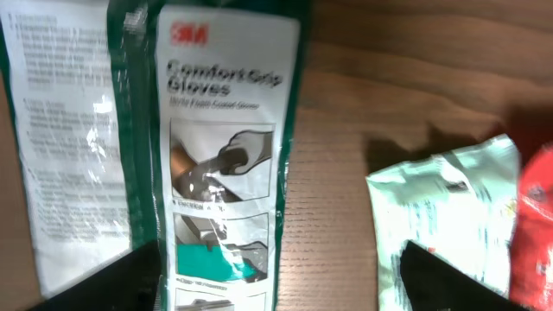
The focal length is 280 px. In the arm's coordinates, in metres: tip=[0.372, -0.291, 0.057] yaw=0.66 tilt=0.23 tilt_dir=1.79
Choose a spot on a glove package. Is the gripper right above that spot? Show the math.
Glove package: at (206, 63)
Where the gripper would land: (265, 190)
Offset right in the image ≈ -0.029 m
Offset up in the image ≈ 0.065 m
Image right, in the arm's axes = (cos(yaw), sin(yaw)) = (cos(0.66), sin(0.66)) = (0.790, 0.613)
Image up, in the arm's axes = (-sin(yaw), cos(yaw)) = (-0.613, 0.790)
Move = offset right × image right + offset up × image up = -0.029 × (0.790, 0.613) + 0.065 × (-0.613, 0.790) = (-0.063, 0.034) m
New position = tip + move = (0.372, -0.291) + (-0.063, 0.034) = (0.309, -0.257) m
Length of the move = √((-0.063)² + 0.034²) = 0.072 m
Lined up (within 0.02 m)? 0.072 ≥ 0.02, so no
